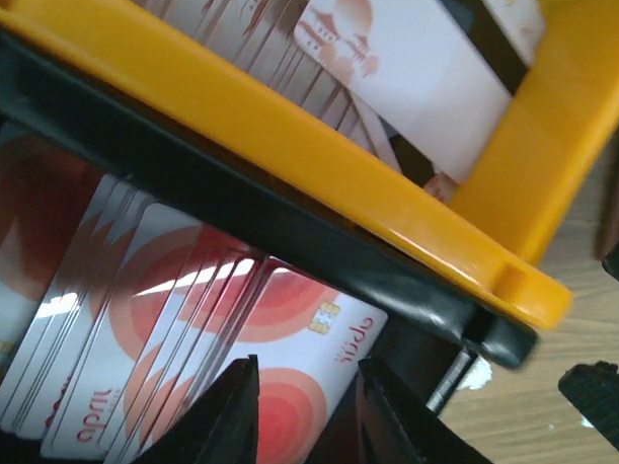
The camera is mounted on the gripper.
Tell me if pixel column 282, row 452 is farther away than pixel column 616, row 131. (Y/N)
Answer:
N
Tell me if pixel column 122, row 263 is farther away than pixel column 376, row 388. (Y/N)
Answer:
Y
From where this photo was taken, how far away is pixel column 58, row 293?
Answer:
around 11.2 cm
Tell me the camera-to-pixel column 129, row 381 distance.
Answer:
around 12.2 cm
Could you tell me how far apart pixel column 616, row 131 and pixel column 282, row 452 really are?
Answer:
around 19.4 cm
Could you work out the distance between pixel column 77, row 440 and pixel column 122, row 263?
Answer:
around 6.0 cm
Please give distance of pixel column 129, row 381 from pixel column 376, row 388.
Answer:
around 8.5 cm
